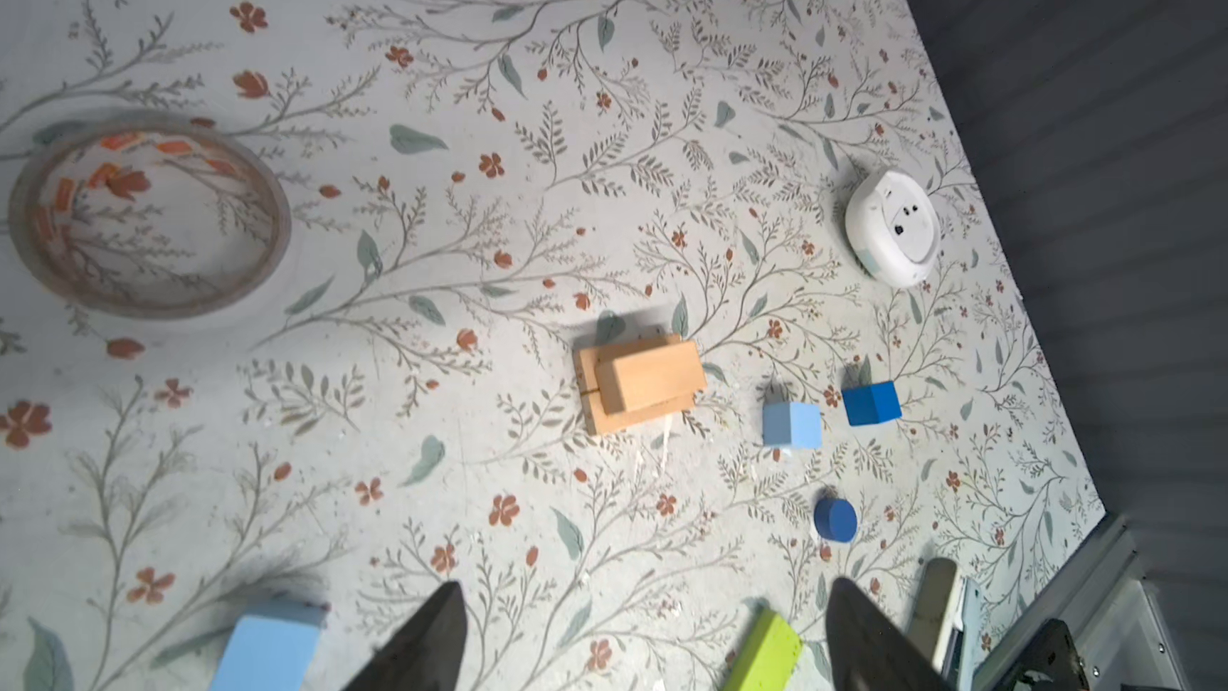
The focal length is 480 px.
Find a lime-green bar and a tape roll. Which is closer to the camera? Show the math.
Lime-green bar: pixel (760, 672), depth ≈ 30.5 cm
Tape roll: pixel (151, 216), depth ≈ 22.8 cm
Depths: 22.8 < 30.5
Answer: tape roll
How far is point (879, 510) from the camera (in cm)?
40.4
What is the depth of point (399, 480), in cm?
25.1
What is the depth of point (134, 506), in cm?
20.4
